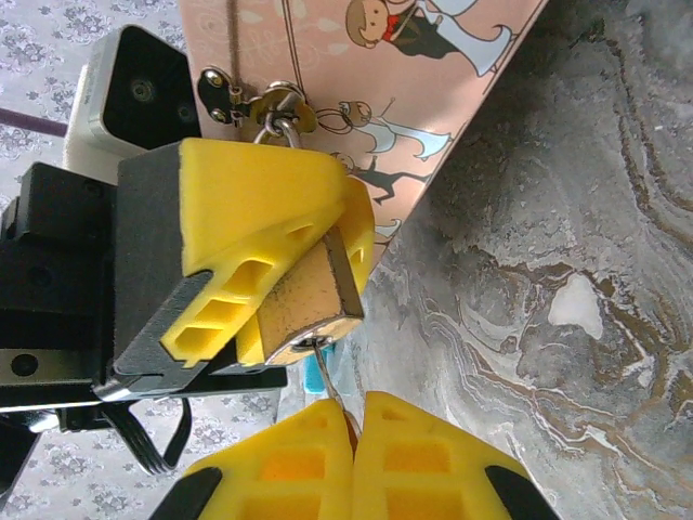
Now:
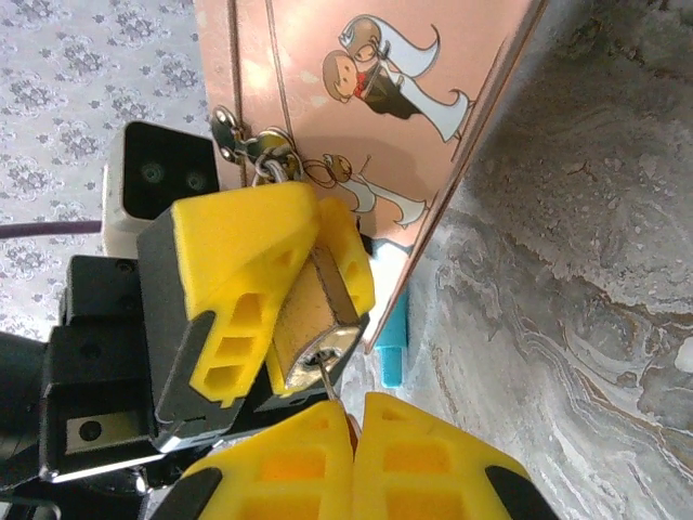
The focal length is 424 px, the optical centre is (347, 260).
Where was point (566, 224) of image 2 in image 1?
[465, 196]
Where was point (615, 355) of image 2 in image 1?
[500, 321]
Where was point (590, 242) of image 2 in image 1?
[484, 209]
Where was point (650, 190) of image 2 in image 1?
[532, 146]
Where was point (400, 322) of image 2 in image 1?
hidden
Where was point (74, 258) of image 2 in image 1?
moved
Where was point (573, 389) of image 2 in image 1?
[464, 365]
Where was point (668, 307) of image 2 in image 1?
[544, 260]
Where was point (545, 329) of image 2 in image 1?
[444, 307]
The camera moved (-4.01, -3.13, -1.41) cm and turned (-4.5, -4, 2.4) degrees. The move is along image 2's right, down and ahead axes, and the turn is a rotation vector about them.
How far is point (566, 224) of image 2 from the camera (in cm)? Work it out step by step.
Same point in image 1: (465, 196)
Lens distortion: small
Without the rotation = (465, 196) rotated by (4.5, 4, -2.4) degrees = (496, 154)
Parallax in x = 496 − 566 = -70 px
Pixels from centre = 496 − 347 = 149 px
Depth = (focal length × move right − pixels from centre × move ahead) ÷ parallax = (424 × (-4.01) − 149 × (-1.41)) ÷ (-70) = (-1700.24 − (-210.09)) ÷ (-70) = -1490.15 ÷ (-70) = 21.3 cm
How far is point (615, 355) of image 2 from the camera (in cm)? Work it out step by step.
Same point in image 1: (500, 321)
Lens distortion: small
Without the rotation = (500, 321) rotated by (4.5, 4, -2.4) degrees = (535, 281)
Parallax in x = 535 − 615 = -80 px
Pixels from centre = 535 − 347 = 188 px
Depth = (focal length × move right − pixels from centre × move ahead) ÷ parallax = (424 × (-4.01) − 188 × (-1.41)) ÷ (-80) = (-1700.24 − (-265.08)) ÷ (-80) = -1435.16 ÷ (-80) = 17.9 cm
